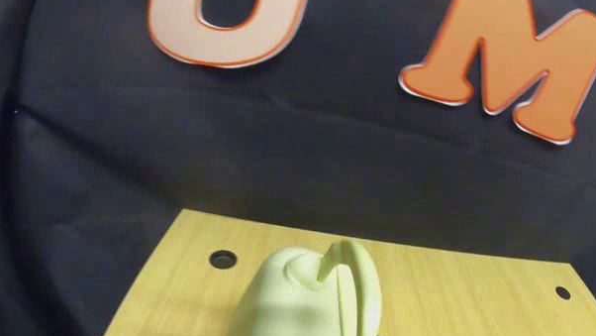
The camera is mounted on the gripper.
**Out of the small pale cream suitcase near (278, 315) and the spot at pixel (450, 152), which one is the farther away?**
the spot at pixel (450, 152)

